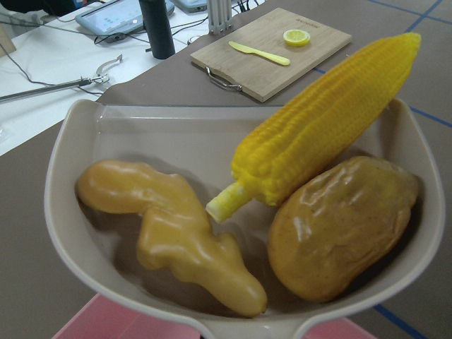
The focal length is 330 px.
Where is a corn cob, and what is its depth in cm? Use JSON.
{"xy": [286, 151], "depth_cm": 21.4}
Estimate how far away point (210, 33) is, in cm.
86.7
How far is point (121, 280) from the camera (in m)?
0.199
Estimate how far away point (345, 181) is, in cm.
19.2
